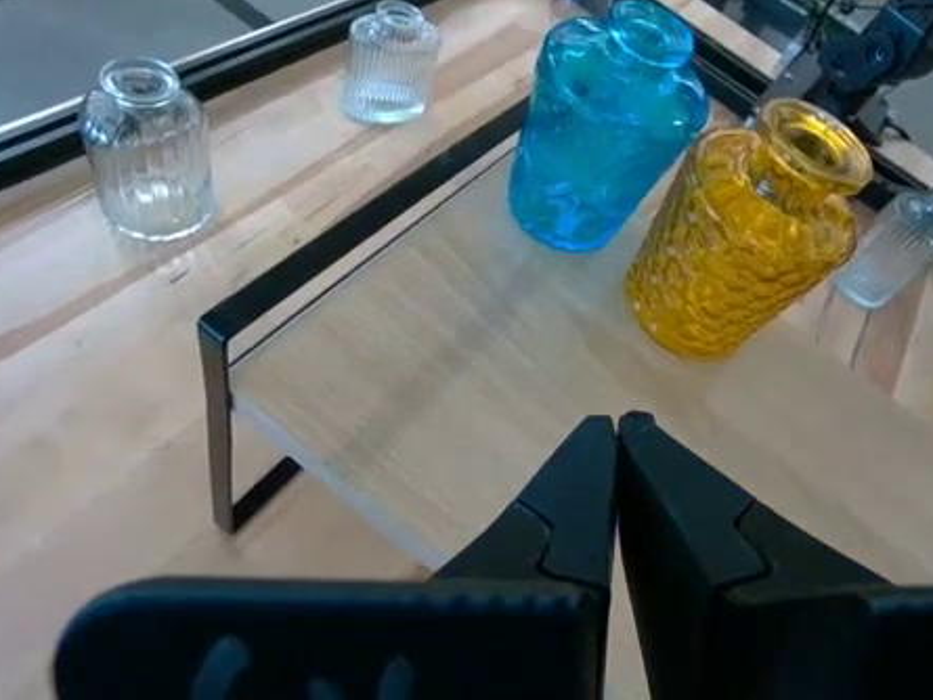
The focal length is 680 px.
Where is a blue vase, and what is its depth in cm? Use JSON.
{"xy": [619, 114], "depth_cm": 25.3}
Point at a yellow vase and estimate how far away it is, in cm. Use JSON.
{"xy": [753, 231], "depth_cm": 24.4}
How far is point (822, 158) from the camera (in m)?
0.24
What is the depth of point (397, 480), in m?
0.22
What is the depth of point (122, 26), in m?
1.67
